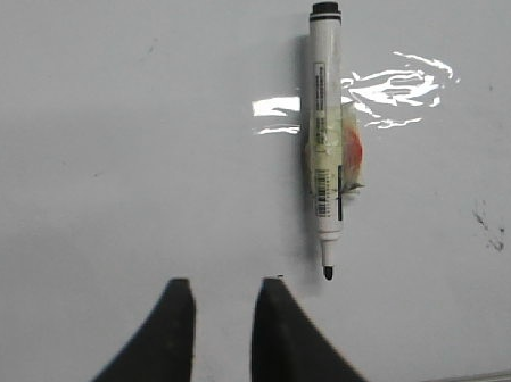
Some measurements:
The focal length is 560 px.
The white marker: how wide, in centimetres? 1.6 cm wide.
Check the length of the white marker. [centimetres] Looks like 13.6 cm.
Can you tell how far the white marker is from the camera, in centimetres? It's about 27.0 cm away.
